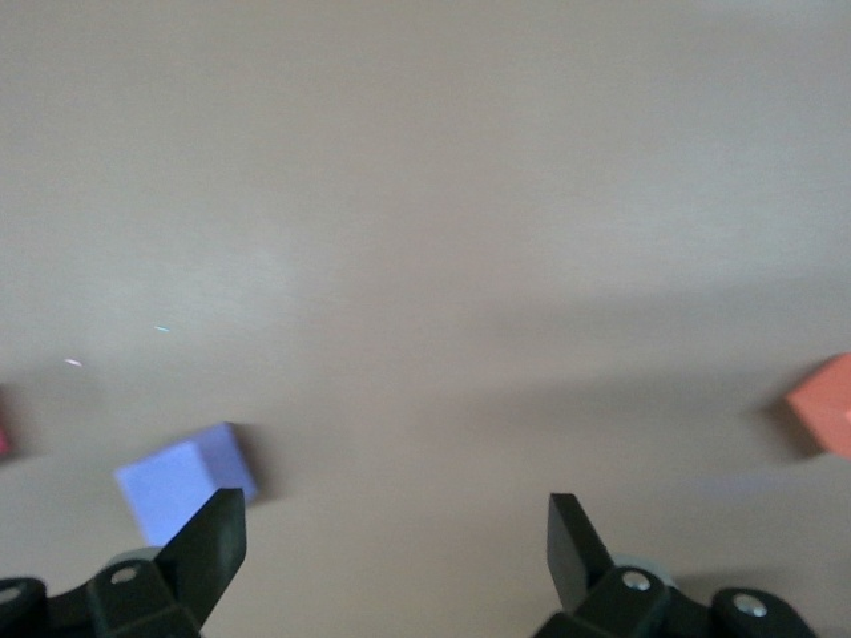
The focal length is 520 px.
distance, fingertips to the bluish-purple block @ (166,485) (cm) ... 26.5
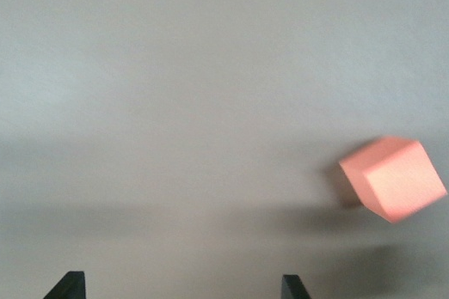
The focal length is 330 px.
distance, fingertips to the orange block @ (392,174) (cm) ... 24.1
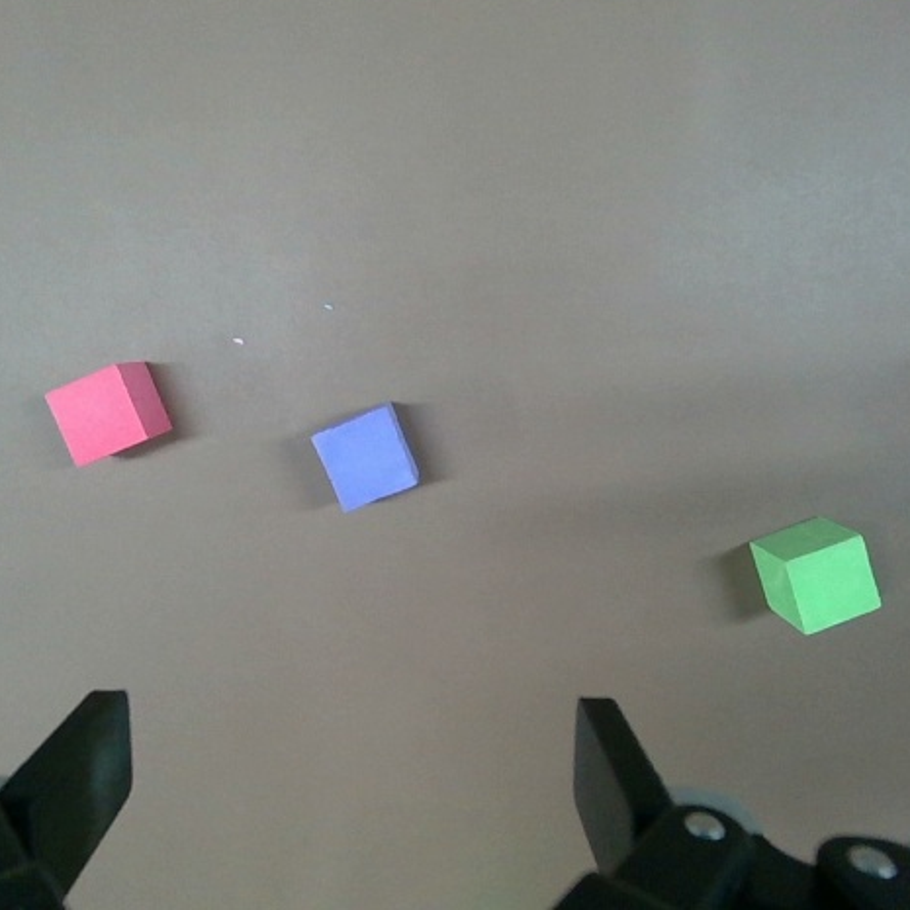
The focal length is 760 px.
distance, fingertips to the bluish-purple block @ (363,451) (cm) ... 39.8
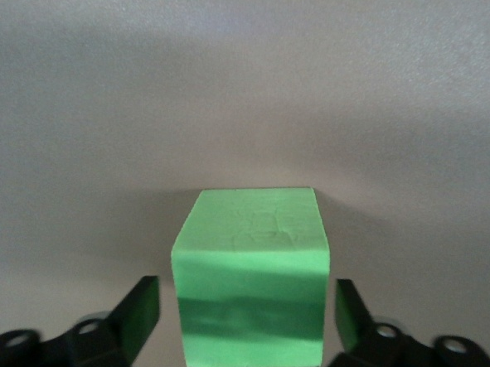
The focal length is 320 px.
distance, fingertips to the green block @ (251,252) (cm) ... 5.8
